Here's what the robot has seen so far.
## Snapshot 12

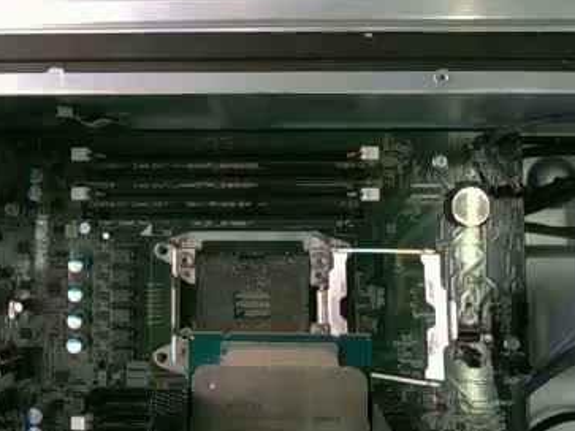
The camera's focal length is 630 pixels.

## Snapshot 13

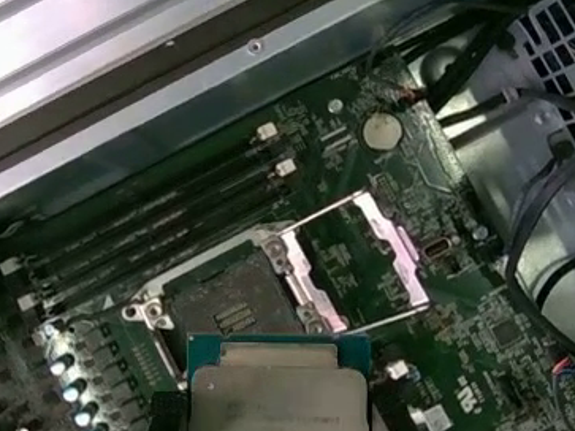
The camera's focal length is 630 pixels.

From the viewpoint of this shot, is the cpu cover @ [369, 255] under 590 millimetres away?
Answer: yes
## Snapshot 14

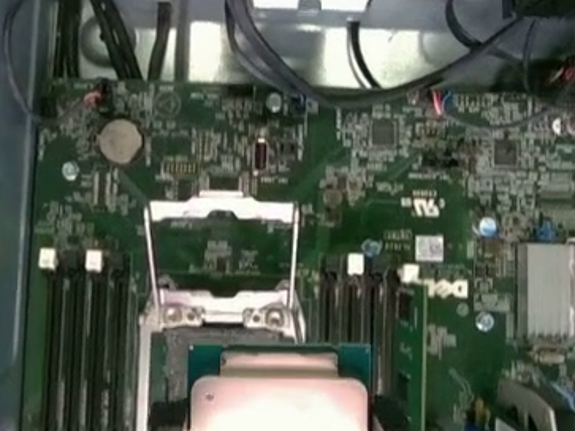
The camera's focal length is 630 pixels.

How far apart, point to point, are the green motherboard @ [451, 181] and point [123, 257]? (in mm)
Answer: 156 millimetres
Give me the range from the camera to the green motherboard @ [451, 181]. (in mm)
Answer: 300 millimetres
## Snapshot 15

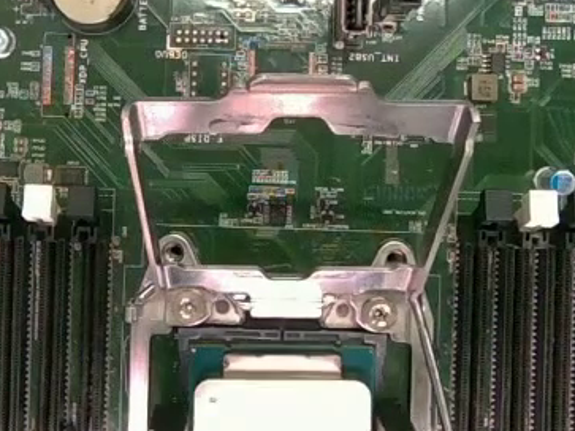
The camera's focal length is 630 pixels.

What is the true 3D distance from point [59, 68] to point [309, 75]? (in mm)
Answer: 64 millimetres
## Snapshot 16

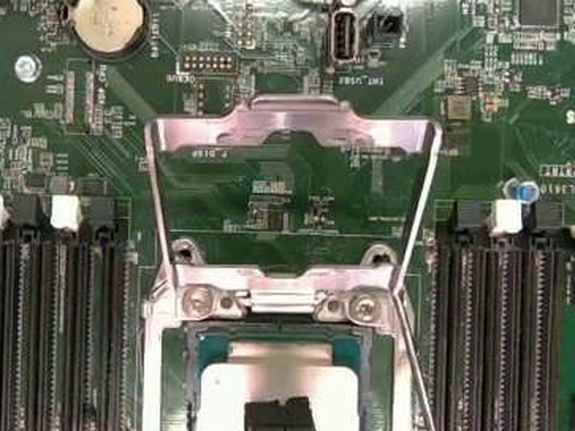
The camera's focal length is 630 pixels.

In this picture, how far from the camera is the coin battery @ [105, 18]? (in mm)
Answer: 168 millimetres
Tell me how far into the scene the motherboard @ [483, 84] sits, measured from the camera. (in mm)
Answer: 182 millimetres
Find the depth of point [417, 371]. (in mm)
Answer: 182 millimetres
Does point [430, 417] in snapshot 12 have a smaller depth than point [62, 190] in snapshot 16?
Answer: no
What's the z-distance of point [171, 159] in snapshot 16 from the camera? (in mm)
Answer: 177 millimetres
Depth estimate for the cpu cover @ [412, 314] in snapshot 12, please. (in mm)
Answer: 337 millimetres
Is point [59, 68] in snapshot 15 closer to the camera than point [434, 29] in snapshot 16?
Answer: yes
